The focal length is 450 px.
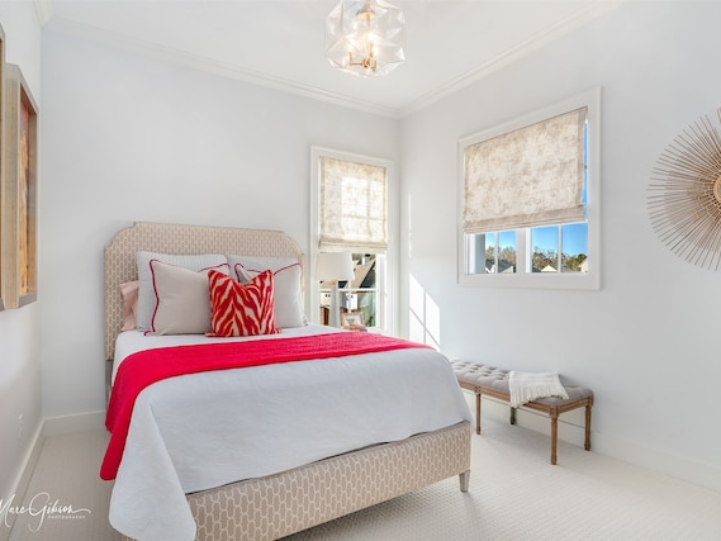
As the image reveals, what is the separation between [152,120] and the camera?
3.46 m

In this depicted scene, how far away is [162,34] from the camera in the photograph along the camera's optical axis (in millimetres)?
3267

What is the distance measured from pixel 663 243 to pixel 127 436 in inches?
110

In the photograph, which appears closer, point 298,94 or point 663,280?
point 663,280

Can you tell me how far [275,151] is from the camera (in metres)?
4.00

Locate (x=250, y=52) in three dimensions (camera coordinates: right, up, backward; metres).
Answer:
(-0.85, 1.68, -3.49)

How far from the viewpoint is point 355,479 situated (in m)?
1.89

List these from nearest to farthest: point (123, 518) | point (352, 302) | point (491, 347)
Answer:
1. point (123, 518)
2. point (491, 347)
3. point (352, 302)

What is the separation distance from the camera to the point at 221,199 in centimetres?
374

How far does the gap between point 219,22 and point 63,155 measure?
4.64 ft

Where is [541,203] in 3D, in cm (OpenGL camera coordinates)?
(130, 48, -320)

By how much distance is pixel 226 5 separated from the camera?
2.89 metres

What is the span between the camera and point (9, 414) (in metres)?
2.09

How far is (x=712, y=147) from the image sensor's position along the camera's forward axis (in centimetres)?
232

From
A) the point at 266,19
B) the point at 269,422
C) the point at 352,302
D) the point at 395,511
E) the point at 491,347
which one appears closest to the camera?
the point at 269,422

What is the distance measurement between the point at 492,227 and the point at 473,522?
223 centimetres

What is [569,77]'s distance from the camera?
305 centimetres

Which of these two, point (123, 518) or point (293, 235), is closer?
point (123, 518)

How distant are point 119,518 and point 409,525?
3.92 feet

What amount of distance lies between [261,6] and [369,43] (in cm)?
99

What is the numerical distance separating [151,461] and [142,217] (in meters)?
2.44

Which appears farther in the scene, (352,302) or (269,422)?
(352,302)

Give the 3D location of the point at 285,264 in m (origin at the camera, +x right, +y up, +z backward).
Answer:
(-0.61, 0.05, -3.66)
